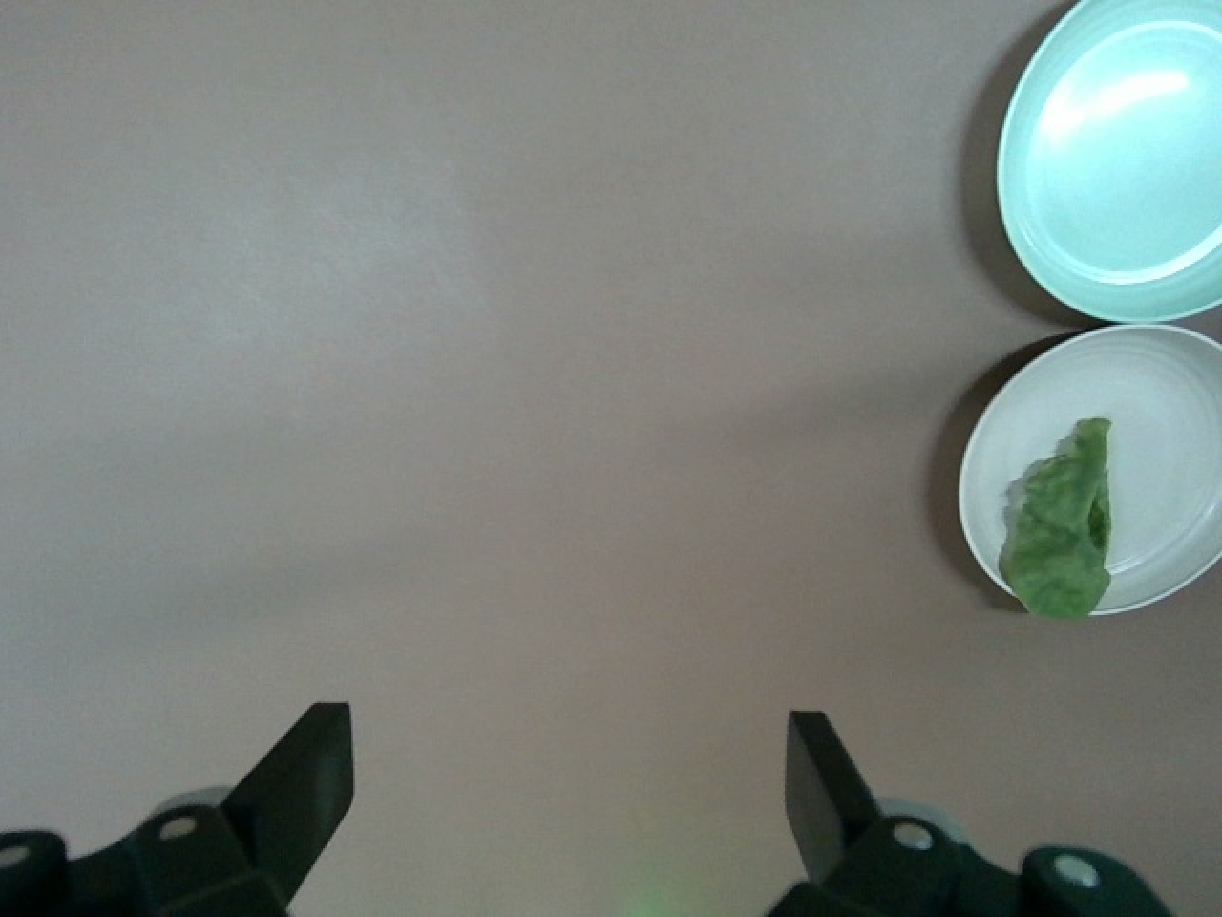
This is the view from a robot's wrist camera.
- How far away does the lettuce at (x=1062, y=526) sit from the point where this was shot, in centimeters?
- 47.3 cm
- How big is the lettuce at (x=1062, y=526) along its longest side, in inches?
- 4.4 in
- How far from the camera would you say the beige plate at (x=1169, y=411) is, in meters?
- 0.482 m
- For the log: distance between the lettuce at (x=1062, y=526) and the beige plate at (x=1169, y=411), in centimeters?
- 10.7 cm
